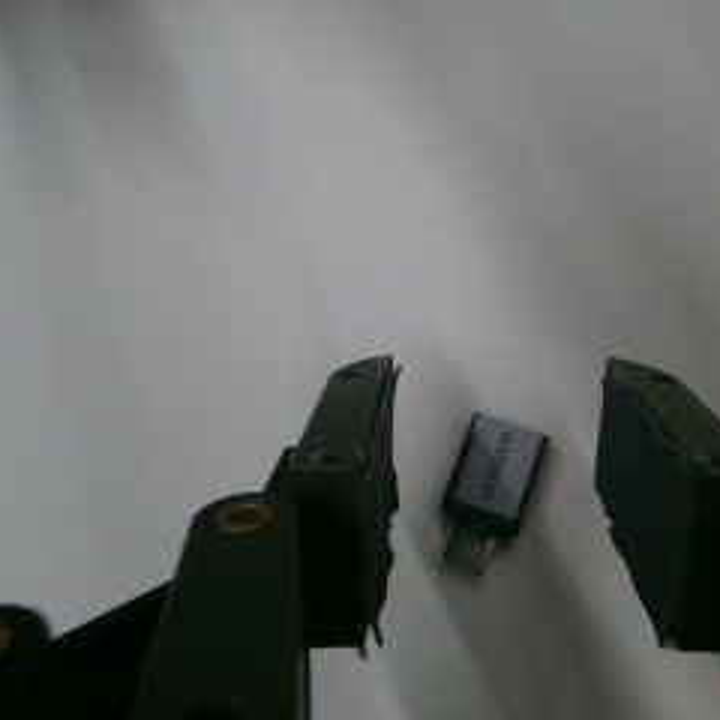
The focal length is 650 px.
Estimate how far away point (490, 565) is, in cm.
11.5
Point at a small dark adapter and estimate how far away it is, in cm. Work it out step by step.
Pixel: (493, 472)
Edge pixels: (463, 569), (511, 424)
Apparent span = sqrt((511 - 463)^2 + (569 - 424)^2) = 153 px
Physical span ≈ 2.6 cm
Depth = focal length * physical span / apparent span = 650 * 2.6 / 153 = 11.0 cm
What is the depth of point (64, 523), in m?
0.12
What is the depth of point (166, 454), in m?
0.13
